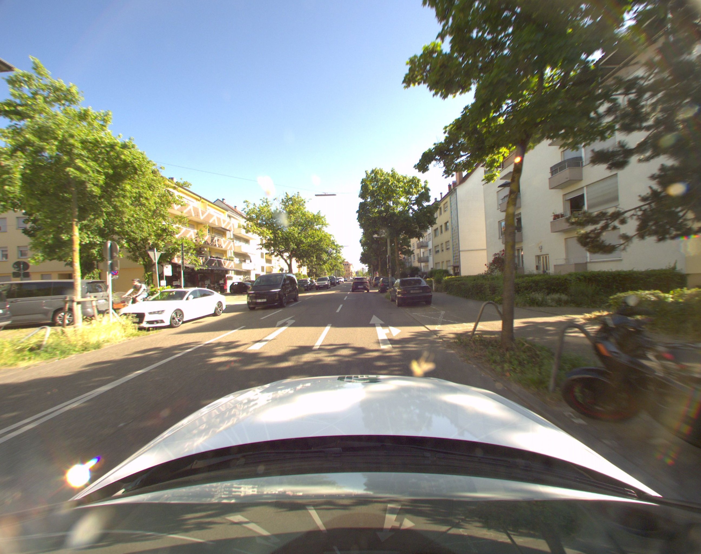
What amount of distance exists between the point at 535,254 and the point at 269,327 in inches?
810

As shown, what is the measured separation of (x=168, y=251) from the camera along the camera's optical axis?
74.8ft

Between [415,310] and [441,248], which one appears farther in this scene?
[441,248]

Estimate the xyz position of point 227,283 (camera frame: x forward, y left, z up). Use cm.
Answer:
(3756, 1834, -115)

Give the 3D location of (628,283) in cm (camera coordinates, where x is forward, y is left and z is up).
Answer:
(1108, -1154, -34)

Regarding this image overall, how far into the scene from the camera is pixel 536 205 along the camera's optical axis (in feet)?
64.6

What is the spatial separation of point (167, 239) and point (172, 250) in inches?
39.9

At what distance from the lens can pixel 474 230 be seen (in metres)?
33.0

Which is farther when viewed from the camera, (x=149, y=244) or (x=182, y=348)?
(x=149, y=244)

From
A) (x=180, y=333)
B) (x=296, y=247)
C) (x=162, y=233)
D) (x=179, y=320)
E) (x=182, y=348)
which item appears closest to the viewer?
(x=182, y=348)

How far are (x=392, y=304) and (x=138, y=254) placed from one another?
2514 cm

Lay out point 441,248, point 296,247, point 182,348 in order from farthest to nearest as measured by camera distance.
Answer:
1. point 441,248
2. point 296,247
3. point 182,348

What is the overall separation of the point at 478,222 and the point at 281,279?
27.1 m

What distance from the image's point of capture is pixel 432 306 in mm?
12266

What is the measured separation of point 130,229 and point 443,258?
36135 mm

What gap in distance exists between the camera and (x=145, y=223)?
14872 millimetres

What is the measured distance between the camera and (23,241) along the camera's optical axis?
24771 millimetres

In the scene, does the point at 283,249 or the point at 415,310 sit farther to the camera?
the point at 283,249

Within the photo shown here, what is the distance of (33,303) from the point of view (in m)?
10.4

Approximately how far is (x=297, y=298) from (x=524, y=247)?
1843 centimetres

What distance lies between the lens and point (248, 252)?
4310 centimetres

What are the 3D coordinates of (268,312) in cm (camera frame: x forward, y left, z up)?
(1243, 412, -171)

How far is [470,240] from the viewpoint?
33.0 m
